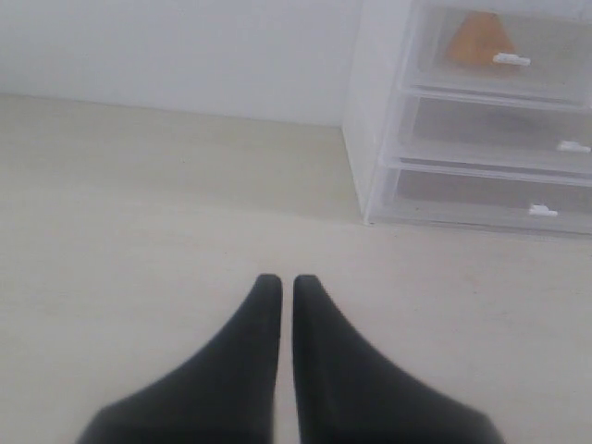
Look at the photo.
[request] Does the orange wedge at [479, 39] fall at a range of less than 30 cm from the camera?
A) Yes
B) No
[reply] B
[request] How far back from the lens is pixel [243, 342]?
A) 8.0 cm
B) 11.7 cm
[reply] A
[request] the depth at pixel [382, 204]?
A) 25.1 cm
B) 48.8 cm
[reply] B
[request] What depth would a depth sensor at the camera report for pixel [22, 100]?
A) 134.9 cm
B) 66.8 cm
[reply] B
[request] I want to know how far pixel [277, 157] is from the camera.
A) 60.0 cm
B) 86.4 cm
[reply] A
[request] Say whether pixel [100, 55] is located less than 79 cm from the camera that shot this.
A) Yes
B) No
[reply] A
